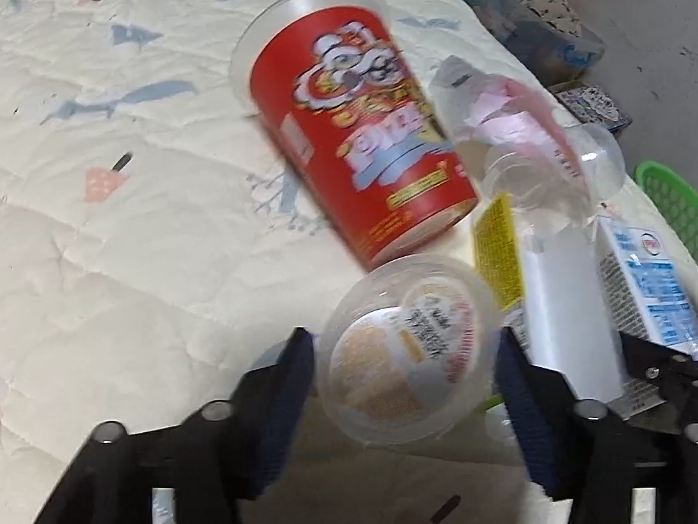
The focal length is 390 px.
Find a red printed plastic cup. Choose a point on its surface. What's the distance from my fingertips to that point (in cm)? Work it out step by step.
Where the fingertips would meet: pixel (399, 339), depth ~ 13.1 cm
Red printed plastic cup: pixel (337, 95), depth ~ 14.4 cm
Ahead = object depth - fingertip depth = 14.4 - 13.1 = 1.3 cm
Right of the fingertips ~ -2.4 cm
Down from the fingertips ~ -9.0 cm
Straight-line distance = sqrt(ahead**2 + right**2 + down**2) = sqrt(1.3**2 + (-2.4)**2 + (-9.0)**2) = 9.4 cm
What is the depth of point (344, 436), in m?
0.129
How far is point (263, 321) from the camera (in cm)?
14.6
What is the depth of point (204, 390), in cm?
12.2
